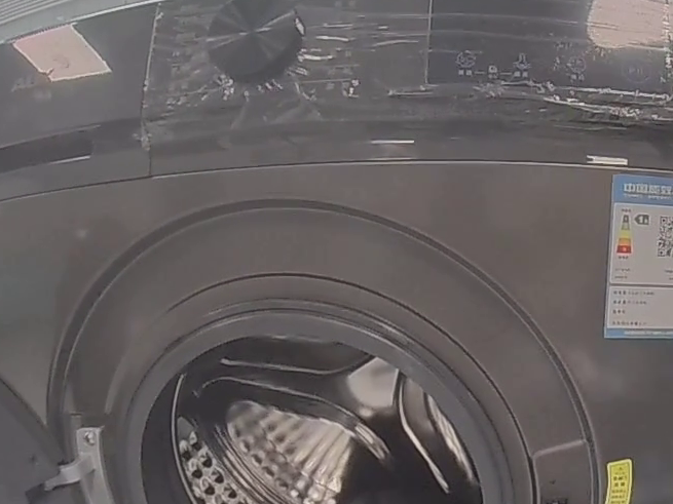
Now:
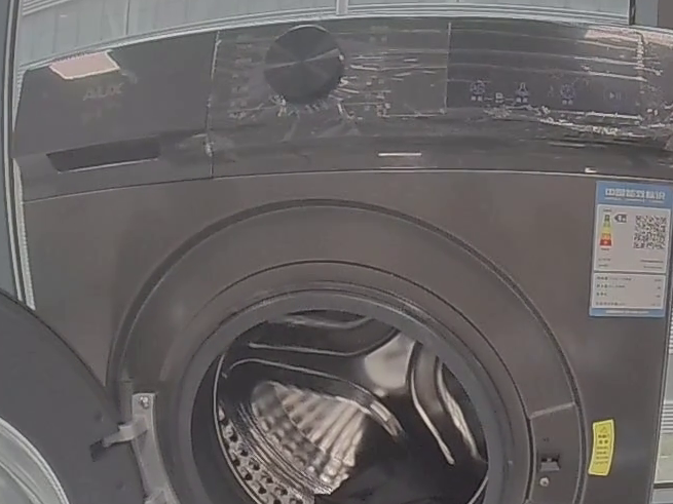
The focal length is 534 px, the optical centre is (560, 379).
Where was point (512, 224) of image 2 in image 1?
[510, 226]
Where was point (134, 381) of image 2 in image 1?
[79, 413]
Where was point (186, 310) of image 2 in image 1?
[131, 332]
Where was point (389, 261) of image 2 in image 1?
[363, 272]
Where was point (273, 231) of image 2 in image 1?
[225, 238]
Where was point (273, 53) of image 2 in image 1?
[219, 25]
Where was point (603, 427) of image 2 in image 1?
[620, 467]
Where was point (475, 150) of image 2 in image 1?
[464, 136]
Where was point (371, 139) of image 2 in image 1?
[338, 124]
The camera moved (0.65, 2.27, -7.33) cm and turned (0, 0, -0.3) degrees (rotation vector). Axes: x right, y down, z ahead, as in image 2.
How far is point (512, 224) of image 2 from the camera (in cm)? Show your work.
In image 1: (510, 226)
Lens distortion: small
Corrected for the turn = (510, 226) rotated by (0, 0, 0.3) degrees = (511, 226)
Shift in y = 226 - 224 = 2 px, too small to triangulate
Estimated depth ~ 41.0 cm
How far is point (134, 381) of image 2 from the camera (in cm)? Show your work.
In image 1: (79, 413)
Lens distortion: too large to triangulate
Estimated depth ~ 41.3 cm
